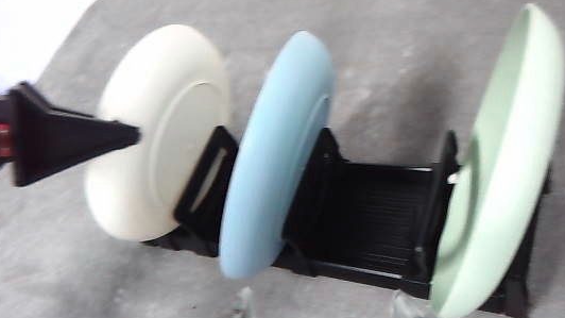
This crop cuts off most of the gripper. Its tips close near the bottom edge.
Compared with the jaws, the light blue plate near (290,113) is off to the left.
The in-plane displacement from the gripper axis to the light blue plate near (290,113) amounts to 0.020 m left and 0.023 m up.
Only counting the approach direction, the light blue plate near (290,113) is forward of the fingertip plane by 0.185 m.
